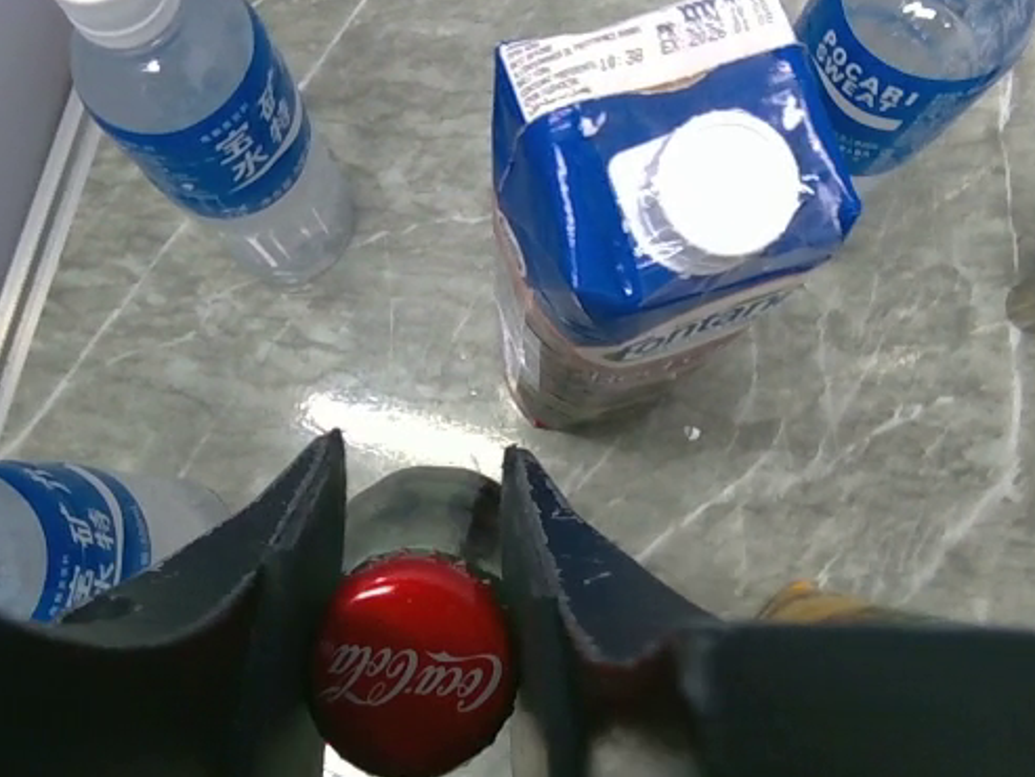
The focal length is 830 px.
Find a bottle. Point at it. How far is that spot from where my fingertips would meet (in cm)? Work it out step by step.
Where the fingertips would meet: at (430, 462), depth ~ 14.9 cm
Bottle: at (179, 70), depth ~ 23.6 cm
Ahead = object depth - fingertip depth = 23.6 - 14.9 = 8.7 cm
Right of the fingertips ~ -7.6 cm
Down from the fingertips ~ -10.2 cm
Distance = sqrt(ahead**2 + right**2 + down**2) = sqrt(8.7**2 + (-7.6)**2 + (-10.2)**2) = 15.4 cm
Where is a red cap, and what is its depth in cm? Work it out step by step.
Pixel: (412, 668)
Edge pixels: (313, 667), (513, 667)
Size in pixels = 513 - 313 = 200 px
True size ~ 2.5 cm
Depth = focal length * true size / size in pixels = 830 * 2.5 / 200 = 10.4 cm
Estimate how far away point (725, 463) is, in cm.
38.2
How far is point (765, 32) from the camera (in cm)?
17.1
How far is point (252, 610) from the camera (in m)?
0.082
